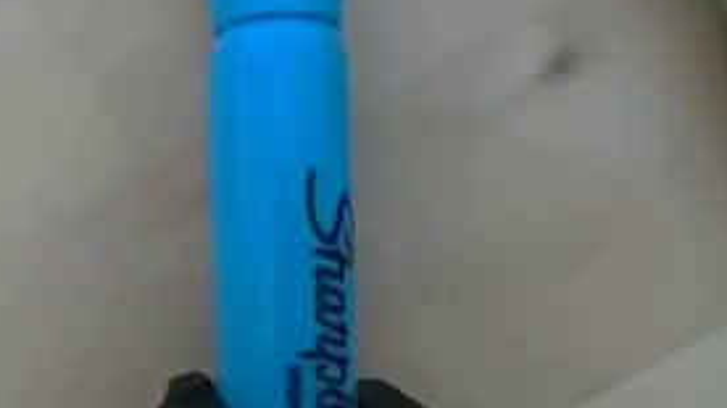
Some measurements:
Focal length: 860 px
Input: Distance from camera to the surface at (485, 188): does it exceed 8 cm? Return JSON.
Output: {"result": true}
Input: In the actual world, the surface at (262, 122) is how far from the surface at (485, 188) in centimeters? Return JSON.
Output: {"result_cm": 3.4}
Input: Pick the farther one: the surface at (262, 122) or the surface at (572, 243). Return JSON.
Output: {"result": "surface at (572, 243)"}
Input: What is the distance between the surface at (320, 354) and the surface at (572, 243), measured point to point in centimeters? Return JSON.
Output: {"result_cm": 4.0}
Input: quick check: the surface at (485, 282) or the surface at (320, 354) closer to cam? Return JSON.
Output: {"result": "surface at (320, 354)"}
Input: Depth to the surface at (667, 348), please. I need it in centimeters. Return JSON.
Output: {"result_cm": 11.8}
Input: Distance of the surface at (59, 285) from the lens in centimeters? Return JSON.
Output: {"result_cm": 10.6}
